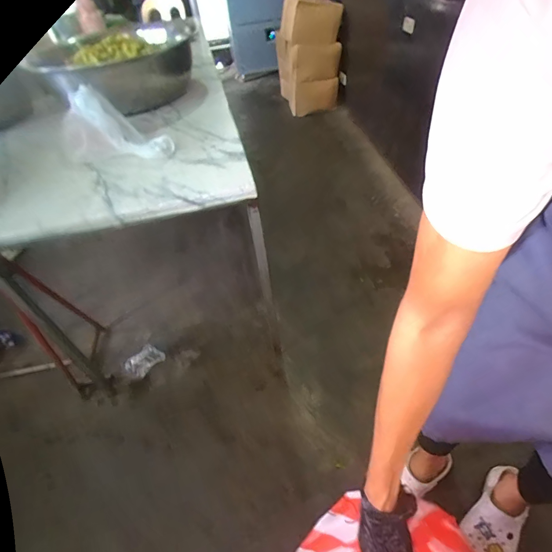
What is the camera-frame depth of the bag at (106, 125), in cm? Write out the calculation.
Edge pixels: (70, 93), (170, 157)
Actual size parallel to the image plane: about 28.2 cm
Size in the image = sqrt((170 - 70)^2 + (157 - 93)^2) = 119 px
Focal length: about 340 px
Distance from the camera = focal length * actual size / size in the image = 340 * 28.2 / 119 = 80.6 cm
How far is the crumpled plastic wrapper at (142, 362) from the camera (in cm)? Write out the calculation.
Edge pixels: (127, 376), (159, 350)
Actual size parallel to the image plane: about 14.7 cm
Size in the image = sqrt((159 - 127)^2 + (376 - 350)^2) = 41 px
Distance from the camera = focal length * actual size / size in the image = 340 * 14.7 / 41 = 121.9 cm
